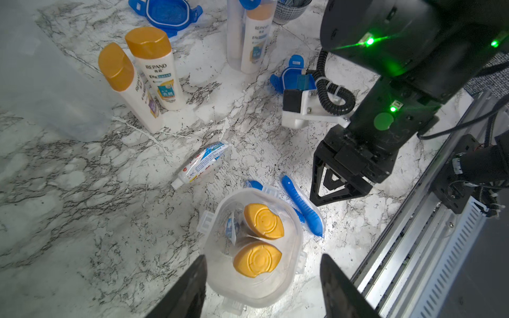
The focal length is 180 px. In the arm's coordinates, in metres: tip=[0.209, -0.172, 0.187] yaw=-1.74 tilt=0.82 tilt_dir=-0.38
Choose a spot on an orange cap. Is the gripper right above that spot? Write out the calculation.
Orange cap: pixel (115, 65)
Where the gripper would land: (245, 250)
Gap right in the picture ≈ -0.130 m
Gap up in the picture ≈ 0.155 m
Picture right, in the arm's axes = (cos(yaw), sin(yaw)) = (cos(-1.74), sin(-1.74)) = (-0.168, -0.986)
Picture up, in the arm's axes = (-sin(yaw), cos(yaw)) = (0.986, -0.168)
Move = gap right × picture right + gap up × picture up = -0.130 × (-0.168, -0.986) + 0.155 × (0.986, -0.168) = (0.175, 0.102) m
New position = tip + move = (0.209, -0.172) + (0.175, 0.102) = (0.384, -0.070) m
Length of the move = √(0.175² + 0.102²) = 0.203 m
Lined up (within 0.02 m)? 0.203 ≥ 0.02, so no
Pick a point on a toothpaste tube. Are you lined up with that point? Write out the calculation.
Toothpaste tube: pixel (207, 157)
Where the gripper would land: (245, 250)
Gap right in the picture ≈ -0.045 m
Gap up in the picture ≈ 0.111 m
Picture right, in the arm's axes = (cos(yaw), sin(yaw)) = (cos(-1.74), sin(-1.74)) = (-0.168, -0.986)
Picture up, in the arm's axes = (-sin(yaw), cos(yaw)) = (0.986, -0.168)
Move = gap right × picture right + gap up × picture up = -0.045 × (-0.168, -0.986) + 0.111 × (0.986, -0.168) = (0.117, 0.026) m
New position = tip + move = (0.209, -0.172) + (0.117, 0.026) = (0.326, -0.146) m
Length of the move = √(0.117² + 0.026²) = 0.120 m
Lined up (within 0.02 m)? 0.120 ≥ 0.02, so no
